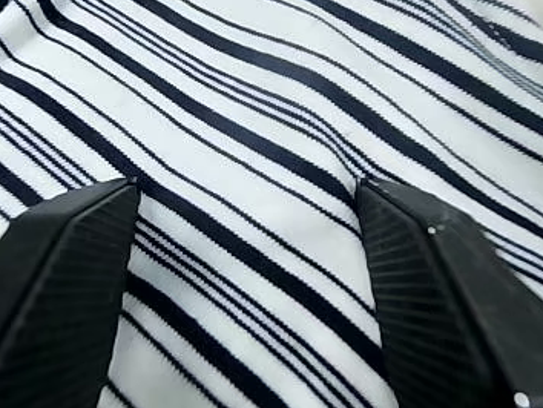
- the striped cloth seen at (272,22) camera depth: 11.7 cm
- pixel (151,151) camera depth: 10.7 cm
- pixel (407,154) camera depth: 10.4 cm
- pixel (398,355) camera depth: 7.4 cm
